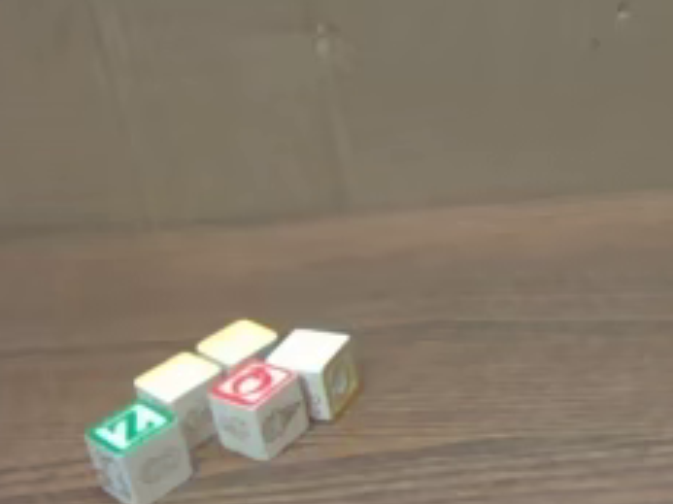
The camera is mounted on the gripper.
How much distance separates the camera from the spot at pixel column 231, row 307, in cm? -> 56.1cm
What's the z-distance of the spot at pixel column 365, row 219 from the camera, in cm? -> 63.9cm
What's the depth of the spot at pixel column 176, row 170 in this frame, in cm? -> 67.3cm
